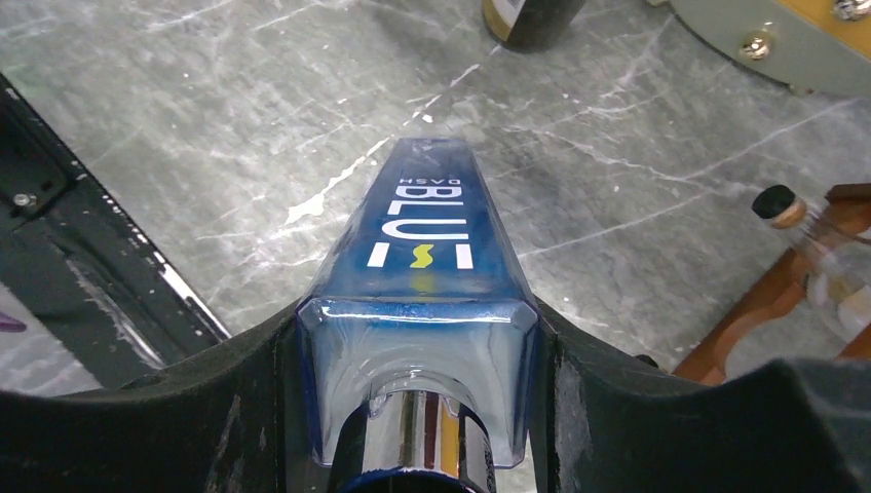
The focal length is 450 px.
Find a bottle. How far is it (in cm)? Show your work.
Location: (418, 317)
Opposite edges: (298, 305), (538, 319)
Size in pixels = sqrt((538 - 298)^2 + (319 - 305)^2) = 240 px
True size: about 6.1 cm
Distance from the camera = focal length * true size / size in pixels = 450 * 6.1 / 240 = 11.4 cm
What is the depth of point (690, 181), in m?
0.40
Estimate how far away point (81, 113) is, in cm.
37.6
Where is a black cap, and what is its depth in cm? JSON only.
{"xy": [775, 199], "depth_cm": 34.6}
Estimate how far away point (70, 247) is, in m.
0.38
